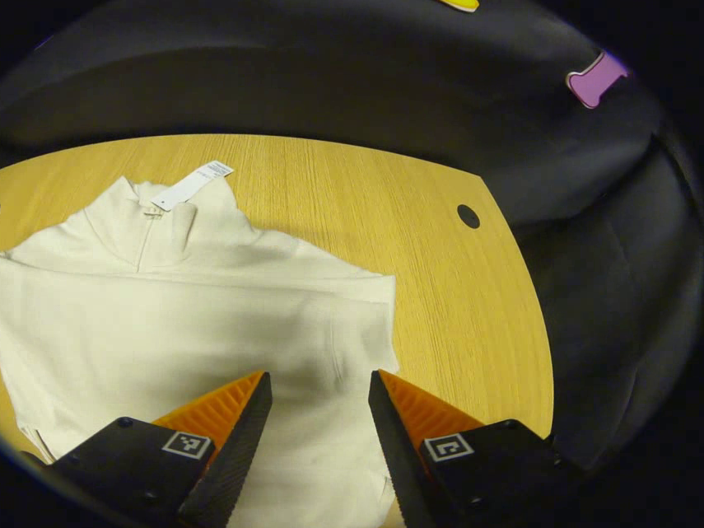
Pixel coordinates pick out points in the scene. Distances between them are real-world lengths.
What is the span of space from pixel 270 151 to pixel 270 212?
0.407 feet

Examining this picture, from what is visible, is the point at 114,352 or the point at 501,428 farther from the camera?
the point at 114,352

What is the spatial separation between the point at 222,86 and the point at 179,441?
0.40 metres

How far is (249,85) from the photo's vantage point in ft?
0.81

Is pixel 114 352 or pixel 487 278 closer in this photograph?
pixel 114 352

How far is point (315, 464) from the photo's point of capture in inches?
7.26

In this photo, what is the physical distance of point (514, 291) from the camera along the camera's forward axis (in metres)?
0.39

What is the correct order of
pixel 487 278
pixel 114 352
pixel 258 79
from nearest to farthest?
pixel 114 352, pixel 258 79, pixel 487 278

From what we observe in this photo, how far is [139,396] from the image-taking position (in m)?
0.16

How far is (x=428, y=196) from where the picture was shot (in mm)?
408

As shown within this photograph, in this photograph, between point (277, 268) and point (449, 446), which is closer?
point (449, 446)

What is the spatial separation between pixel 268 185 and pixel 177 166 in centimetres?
13.9

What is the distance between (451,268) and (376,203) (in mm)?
149

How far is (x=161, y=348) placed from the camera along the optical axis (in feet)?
0.62

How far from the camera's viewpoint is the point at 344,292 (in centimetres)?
27.5

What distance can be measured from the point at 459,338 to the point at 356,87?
389mm

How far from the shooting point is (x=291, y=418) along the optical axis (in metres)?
0.20

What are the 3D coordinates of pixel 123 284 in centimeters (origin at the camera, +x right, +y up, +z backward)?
(-23.8, -2.3, -19.7)

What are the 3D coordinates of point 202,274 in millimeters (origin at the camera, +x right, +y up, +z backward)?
(-148, -11, -232)

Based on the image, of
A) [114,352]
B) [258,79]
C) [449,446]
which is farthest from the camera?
[258,79]

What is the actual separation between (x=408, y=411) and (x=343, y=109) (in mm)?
380

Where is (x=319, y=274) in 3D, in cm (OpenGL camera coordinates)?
(-3.4, -1.3, -27.4)

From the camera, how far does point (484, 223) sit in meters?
0.43
